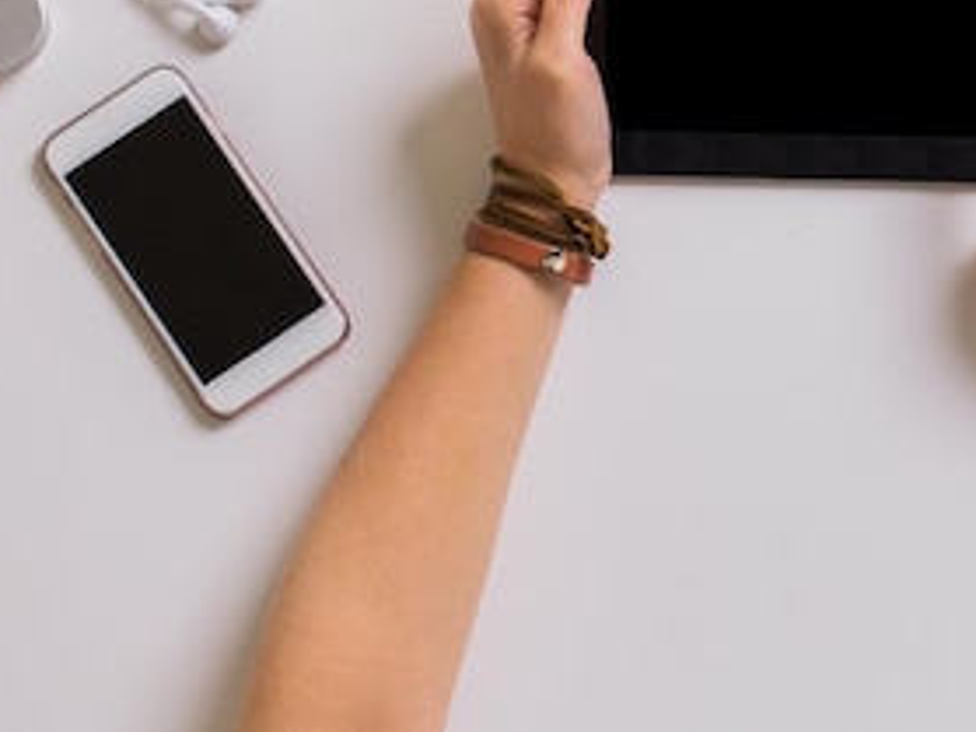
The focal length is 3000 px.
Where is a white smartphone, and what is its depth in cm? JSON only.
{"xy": [194, 239], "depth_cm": 118.2}
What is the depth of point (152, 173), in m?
1.183
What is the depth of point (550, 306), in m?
1.171
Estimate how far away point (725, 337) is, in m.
1.182
